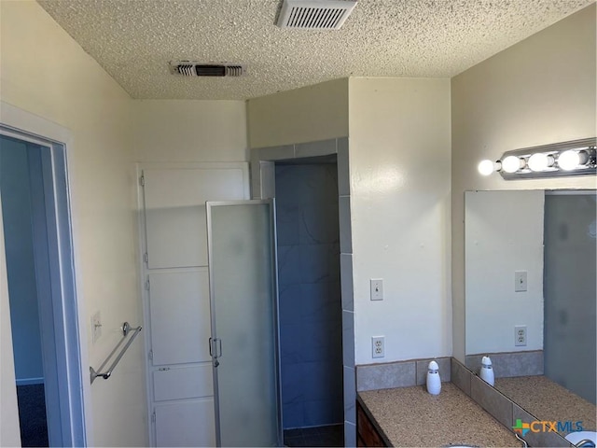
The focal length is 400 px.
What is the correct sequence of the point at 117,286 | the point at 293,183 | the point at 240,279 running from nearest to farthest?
the point at 117,286, the point at 240,279, the point at 293,183

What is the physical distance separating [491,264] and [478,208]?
30 cm

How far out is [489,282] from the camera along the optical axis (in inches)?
82.7

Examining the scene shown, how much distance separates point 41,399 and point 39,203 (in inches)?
71.2

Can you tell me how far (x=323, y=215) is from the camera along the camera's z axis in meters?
3.41

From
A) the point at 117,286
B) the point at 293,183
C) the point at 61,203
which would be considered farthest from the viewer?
the point at 293,183

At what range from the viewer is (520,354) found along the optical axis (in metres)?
1.89

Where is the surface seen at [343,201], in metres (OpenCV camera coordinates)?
(0.26, -0.13, 2.29)

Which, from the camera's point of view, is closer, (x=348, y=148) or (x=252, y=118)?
(x=348, y=148)

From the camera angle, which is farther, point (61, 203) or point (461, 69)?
point (461, 69)

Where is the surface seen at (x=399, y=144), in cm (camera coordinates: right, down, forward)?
(58, -45, 229)

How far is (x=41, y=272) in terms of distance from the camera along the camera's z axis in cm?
152

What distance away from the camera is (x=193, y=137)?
2.70 metres

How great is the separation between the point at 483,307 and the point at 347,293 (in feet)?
2.36

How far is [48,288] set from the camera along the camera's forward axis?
59.6 inches

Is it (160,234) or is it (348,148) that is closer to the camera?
(348,148)

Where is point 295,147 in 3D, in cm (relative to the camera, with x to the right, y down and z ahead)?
(-2, -47, 246)

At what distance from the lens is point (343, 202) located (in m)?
2.29

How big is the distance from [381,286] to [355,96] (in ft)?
3.53

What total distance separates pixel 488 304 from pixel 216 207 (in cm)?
159

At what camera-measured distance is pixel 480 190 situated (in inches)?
82.0

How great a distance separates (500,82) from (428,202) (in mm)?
715

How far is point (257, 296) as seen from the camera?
2.62 m
